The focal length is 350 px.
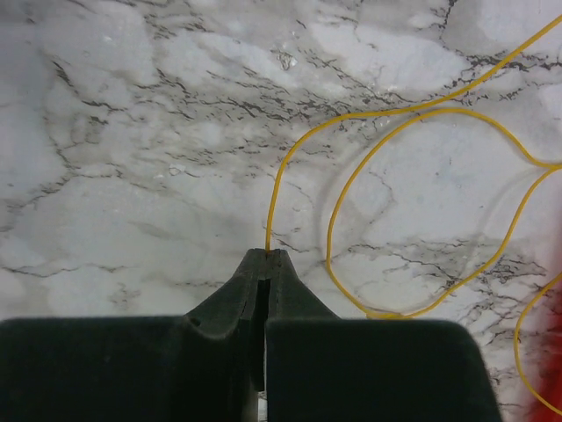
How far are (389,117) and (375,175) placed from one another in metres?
0.03

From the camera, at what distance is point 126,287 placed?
17.6 cm

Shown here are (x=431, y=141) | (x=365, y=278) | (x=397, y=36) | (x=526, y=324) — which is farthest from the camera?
(x=526, y=324)

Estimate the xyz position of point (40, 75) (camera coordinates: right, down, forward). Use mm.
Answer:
(-97, -55, 137)

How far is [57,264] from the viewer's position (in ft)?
0.54

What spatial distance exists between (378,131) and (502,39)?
0.07 metres

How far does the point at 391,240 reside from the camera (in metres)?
0.19

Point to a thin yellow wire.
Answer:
(395,112)

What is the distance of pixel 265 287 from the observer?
99 mm

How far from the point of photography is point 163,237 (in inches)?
6.66

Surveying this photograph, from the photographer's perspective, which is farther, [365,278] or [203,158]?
[365,278]

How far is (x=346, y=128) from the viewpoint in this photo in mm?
164

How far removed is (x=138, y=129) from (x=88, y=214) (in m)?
0.05

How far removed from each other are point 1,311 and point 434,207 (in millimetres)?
229

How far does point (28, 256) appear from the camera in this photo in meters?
0.16

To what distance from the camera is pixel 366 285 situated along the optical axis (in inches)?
7.83

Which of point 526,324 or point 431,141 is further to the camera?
point 526,324

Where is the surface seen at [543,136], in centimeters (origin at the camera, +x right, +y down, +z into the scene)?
(13.9, -4.1, 18.2)
